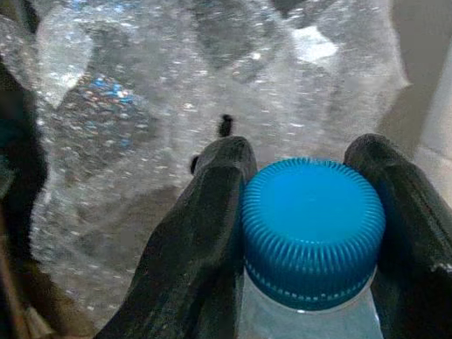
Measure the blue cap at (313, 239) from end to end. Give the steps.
Physical span: about 3.1 cm
Opposite edges: (313, 159), (313, 309)
Span in the image = 309 - 159 = 150 px
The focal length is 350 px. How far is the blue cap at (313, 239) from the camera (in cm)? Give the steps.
Distance = focal length * physical span / span in the image = 350 * 3.1 / 150 = 7.2 cm
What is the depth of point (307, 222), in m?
0.07
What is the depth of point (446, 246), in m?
0.06
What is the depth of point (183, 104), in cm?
23.1
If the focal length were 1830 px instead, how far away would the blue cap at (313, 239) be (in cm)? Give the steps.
Distance = focal length * physical span / span in the image = 1830 * 3.1 / 150 = 37.8 cm
